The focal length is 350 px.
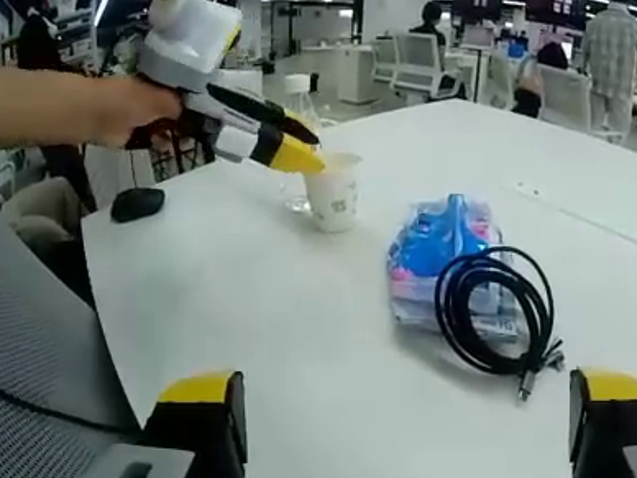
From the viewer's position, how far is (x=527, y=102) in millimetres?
1921

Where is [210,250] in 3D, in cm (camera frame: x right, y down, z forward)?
(-13.4, 1.4, 41.5)

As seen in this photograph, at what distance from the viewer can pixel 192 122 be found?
0.251 meters

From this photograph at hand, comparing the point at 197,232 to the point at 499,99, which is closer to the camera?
the point at 197,232

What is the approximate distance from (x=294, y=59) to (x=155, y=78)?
18.595ft

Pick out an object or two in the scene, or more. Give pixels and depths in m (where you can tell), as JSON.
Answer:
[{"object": "black mouse", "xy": [137, 202], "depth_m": 0.495}, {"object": "blue packet", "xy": [440, 247], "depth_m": 0.337}, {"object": "coiled black cable", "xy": [494, 303]}, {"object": "bottle", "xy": [299, 96], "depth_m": 0.407}, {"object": "cup", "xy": [332, 193], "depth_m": 0.392}]

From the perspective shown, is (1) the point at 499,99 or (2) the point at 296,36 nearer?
(1) the point at 499,99

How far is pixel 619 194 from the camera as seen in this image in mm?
454

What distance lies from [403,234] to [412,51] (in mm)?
2795

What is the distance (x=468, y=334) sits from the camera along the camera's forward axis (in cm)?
22.9

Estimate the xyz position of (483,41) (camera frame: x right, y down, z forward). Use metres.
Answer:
(1.643, -2.134, 2.951)

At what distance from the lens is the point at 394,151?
0.651 metres

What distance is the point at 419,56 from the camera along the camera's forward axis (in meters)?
2.568

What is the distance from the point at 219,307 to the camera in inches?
13.03

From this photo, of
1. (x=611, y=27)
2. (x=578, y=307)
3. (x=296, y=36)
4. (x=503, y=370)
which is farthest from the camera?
(x=296, y=36)

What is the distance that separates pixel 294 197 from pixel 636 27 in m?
2.697

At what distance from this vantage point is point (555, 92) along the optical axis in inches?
63.46

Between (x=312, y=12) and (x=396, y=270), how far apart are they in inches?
245.63
